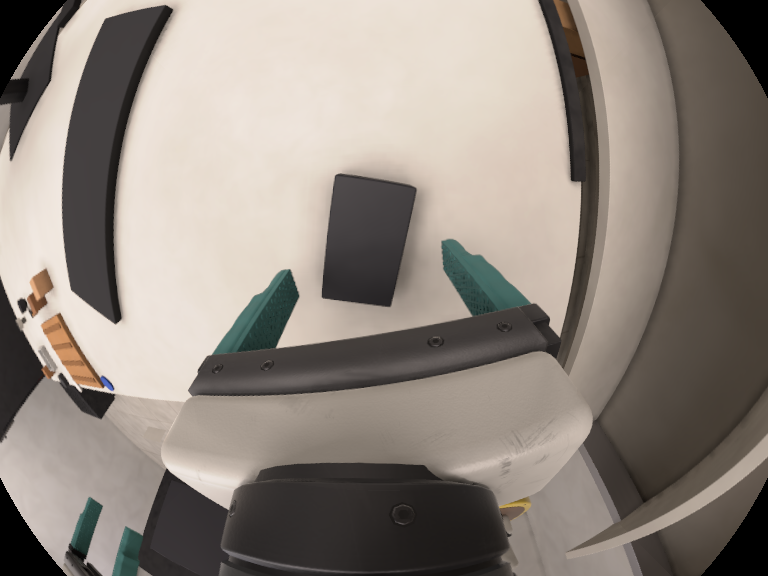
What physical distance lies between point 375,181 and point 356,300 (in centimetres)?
10.5

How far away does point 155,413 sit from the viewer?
5.190 ft

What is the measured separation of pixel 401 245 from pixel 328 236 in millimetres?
60

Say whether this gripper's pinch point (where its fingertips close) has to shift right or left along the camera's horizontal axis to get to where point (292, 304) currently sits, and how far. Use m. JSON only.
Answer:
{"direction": "left", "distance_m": 0.052}

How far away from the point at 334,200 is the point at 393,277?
0.08 metres

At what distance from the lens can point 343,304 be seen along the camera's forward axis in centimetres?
26.6

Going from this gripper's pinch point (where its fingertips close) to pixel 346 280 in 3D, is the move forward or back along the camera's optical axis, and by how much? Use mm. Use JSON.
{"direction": "forward", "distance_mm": 38}

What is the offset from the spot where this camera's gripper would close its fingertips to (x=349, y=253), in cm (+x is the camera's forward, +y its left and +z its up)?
(2.7, 1.6, 1.5)

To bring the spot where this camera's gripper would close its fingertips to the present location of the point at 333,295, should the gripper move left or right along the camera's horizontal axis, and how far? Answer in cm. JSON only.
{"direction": "left", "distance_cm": 3.3}

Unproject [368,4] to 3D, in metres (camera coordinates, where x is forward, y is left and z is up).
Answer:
(0.128, 0.014, 0.252)

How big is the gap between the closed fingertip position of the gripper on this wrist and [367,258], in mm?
32

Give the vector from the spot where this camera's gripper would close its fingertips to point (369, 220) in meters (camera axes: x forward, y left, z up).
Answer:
(0.015, -0.001, 0.040)

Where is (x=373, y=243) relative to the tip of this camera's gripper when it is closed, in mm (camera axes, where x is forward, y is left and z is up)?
(24, -4, 23)

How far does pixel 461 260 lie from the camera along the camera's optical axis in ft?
0.46

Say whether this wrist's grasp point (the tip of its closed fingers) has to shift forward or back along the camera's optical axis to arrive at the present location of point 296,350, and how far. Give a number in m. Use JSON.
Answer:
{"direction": "back", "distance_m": 0.109}

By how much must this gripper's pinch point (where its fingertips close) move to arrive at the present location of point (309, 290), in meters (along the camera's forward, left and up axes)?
(0.071, 0.064, -0.016)

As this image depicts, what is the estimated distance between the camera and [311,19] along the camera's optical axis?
13.3 cm

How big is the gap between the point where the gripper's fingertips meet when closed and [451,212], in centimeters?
10.3

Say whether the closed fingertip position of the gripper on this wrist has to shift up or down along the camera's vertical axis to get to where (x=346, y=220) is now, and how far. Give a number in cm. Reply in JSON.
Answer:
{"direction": "up", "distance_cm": 4.0}

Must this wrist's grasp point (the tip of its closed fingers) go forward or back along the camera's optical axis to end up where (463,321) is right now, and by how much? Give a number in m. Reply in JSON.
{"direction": "back", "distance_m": 0.110}
